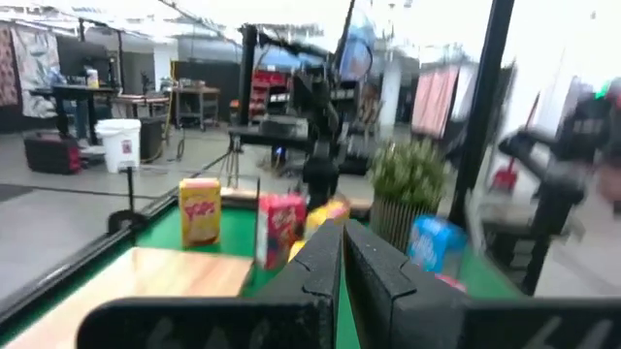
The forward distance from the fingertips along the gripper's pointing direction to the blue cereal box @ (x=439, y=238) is 0.31 meters.
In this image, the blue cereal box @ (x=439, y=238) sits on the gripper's right.
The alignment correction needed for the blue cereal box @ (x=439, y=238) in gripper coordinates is 0.17 meters to the right and 0.19 meters down.
